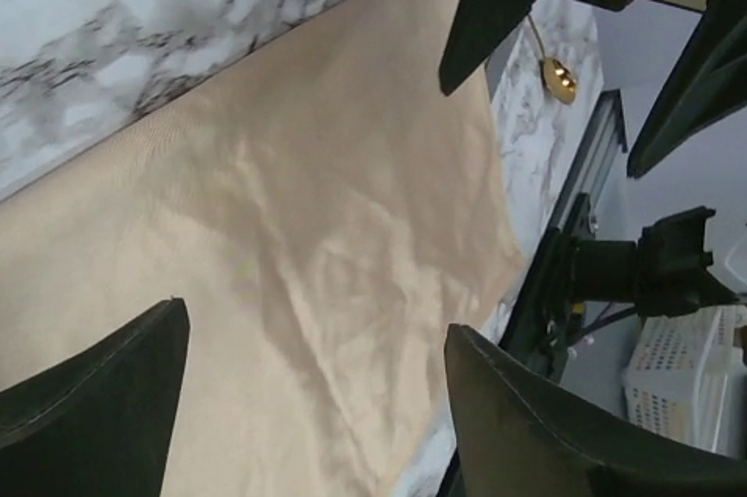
Gripper aimed at the cloth at x=314, y=197, within 0.03 m?
Answer: No
Looking down the gripper's axis, how far ahead of the tips is the cloth at x=314, y=197 (m)?
Answer: About 0.122 m
